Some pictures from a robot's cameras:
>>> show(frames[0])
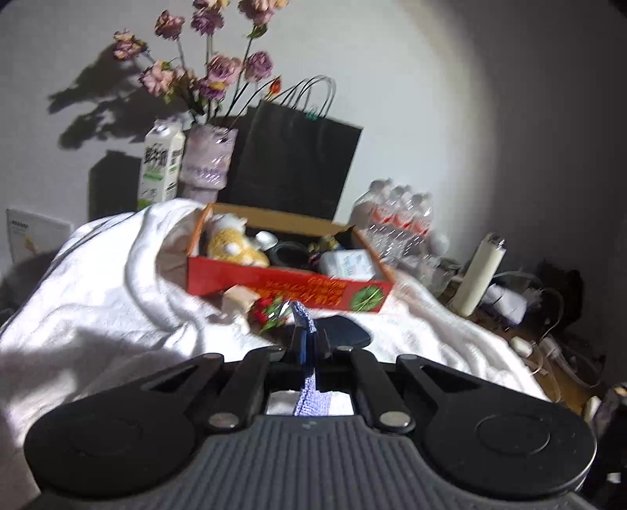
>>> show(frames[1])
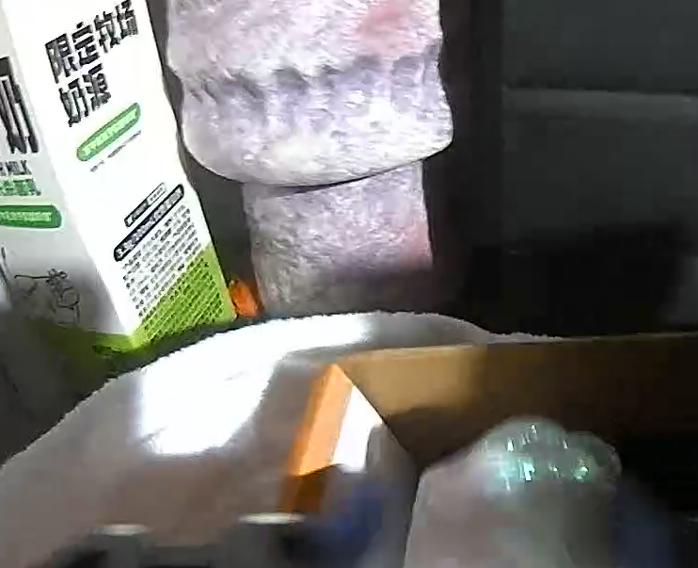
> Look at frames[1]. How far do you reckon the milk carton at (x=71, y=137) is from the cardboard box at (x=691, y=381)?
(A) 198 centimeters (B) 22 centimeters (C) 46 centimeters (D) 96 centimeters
B
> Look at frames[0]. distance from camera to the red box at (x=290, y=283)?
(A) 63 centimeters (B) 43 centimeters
B
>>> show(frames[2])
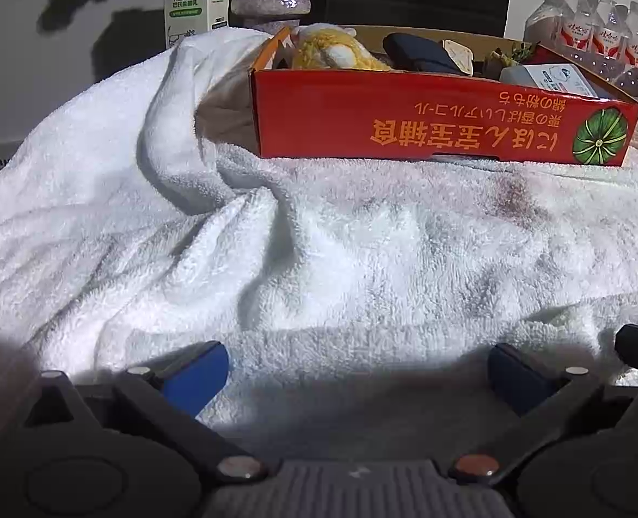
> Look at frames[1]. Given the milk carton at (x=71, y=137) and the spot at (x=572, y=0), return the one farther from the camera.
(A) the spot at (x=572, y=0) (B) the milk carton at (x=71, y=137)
B
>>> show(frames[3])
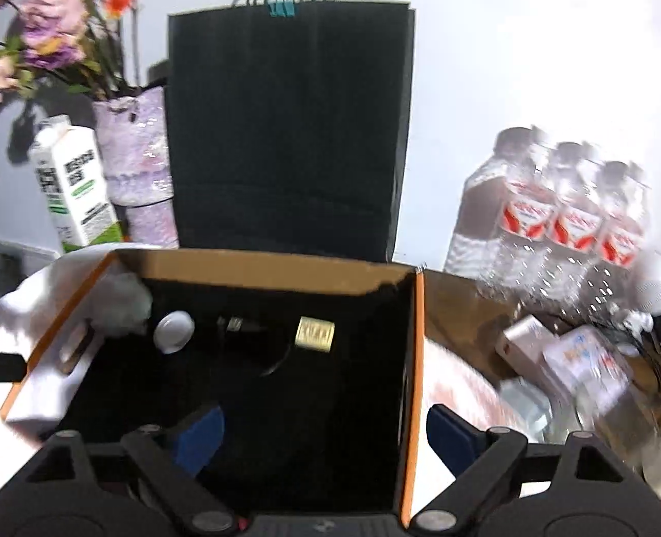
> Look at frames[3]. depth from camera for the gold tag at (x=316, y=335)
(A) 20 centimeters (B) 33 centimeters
B
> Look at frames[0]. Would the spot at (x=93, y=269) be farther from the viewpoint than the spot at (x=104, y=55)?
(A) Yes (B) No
B
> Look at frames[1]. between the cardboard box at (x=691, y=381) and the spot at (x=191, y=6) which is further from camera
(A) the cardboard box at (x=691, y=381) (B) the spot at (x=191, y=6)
B
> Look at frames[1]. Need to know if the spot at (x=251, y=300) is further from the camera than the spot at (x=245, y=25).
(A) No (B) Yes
B
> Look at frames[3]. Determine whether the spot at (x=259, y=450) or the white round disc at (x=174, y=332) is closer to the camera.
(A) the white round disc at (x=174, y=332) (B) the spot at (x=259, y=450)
B
